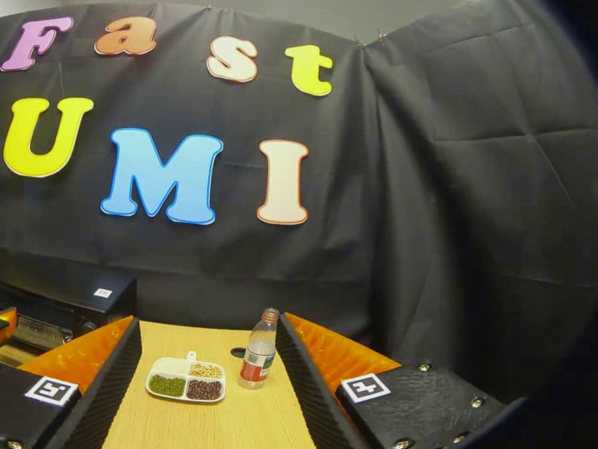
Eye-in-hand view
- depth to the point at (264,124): 0.844 m
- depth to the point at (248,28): 0.852 m
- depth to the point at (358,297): 0.943 m
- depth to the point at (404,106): 0.920 m
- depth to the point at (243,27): 0.843 m
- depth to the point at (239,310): 0.795 m
